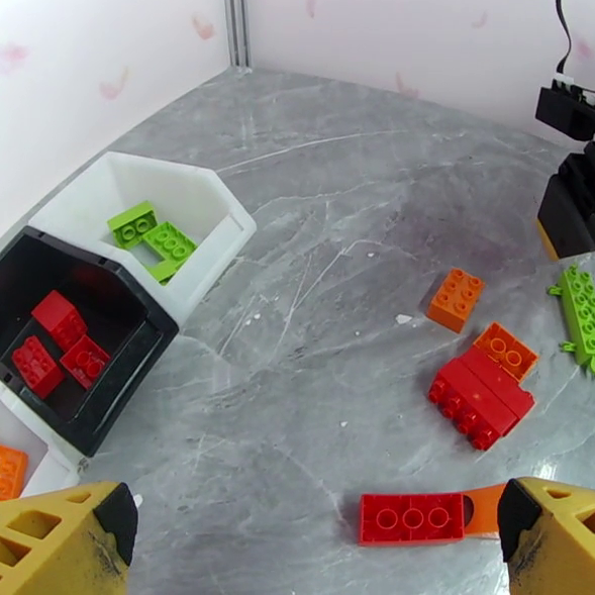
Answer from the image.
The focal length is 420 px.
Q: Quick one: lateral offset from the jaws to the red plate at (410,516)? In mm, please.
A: 54 mm to the right to line up with the red plate at (410,516).
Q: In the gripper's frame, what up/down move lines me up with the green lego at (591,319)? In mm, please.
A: The TCP, moving up or down in the gripper frame to center on the green lego at (591,319), needs to go 76 mm down.
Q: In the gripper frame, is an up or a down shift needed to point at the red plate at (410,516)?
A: To aim directly at the red plate at (410,516), the end effector must shift, in its own frame, down.
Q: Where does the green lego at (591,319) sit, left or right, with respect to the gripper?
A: Right, that's it.
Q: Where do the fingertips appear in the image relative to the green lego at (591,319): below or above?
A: In the image, the fingertips are below the green lego at (591,319).
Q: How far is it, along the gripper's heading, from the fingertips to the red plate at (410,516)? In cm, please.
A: 8.4 cm ahead.
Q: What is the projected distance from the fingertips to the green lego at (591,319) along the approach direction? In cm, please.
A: 21.3 cm more.
